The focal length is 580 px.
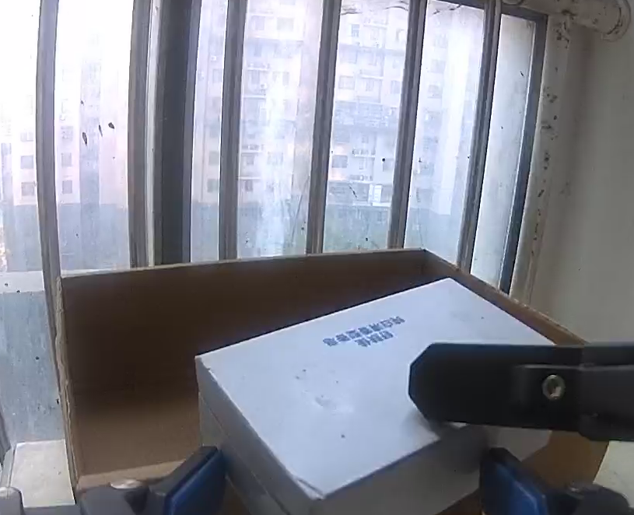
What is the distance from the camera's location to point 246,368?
0.15 meters

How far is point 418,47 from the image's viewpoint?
2.687 feet

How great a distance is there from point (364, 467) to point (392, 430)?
0.01 metres

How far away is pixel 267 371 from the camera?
0.15m

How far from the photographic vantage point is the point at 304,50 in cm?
79.3

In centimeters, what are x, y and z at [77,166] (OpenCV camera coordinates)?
(-32.9, -13.0, 75.0)

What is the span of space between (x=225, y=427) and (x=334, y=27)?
739 millimetres

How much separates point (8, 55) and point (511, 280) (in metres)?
0.89

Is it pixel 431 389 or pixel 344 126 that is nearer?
pixel 431 389

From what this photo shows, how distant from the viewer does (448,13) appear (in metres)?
0.83

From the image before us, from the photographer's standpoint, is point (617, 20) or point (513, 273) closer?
point (617, 20)

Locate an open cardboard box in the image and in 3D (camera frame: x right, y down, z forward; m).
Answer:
[131,350], at (-0.178, 0.086, 0.533)

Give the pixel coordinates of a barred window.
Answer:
[98, 117]

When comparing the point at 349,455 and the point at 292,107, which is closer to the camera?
the point at 349,455

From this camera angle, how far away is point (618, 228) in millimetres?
900

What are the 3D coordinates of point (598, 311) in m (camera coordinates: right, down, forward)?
(0.498, 0.088, 0.949)

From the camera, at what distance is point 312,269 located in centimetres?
59.7

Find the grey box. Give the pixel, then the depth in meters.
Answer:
(340, 405), 0.139 meters

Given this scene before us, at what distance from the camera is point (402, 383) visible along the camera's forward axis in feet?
0.48

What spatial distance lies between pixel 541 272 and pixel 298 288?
62.0 centimetres
